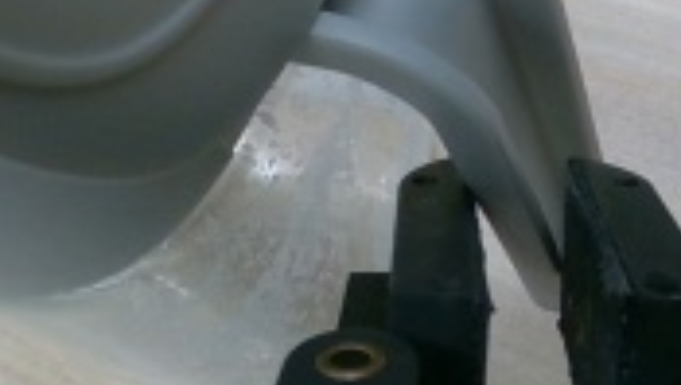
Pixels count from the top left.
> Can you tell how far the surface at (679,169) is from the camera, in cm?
I'd say 15.4 cm.
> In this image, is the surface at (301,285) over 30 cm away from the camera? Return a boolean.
false
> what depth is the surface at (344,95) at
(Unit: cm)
18.3 cm.
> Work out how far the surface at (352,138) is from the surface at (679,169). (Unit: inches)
2.6 in or so.
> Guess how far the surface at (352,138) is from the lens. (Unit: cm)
The depth is 17.9 cm.
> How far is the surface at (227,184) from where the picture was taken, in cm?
About 18.4 cm from the camera.
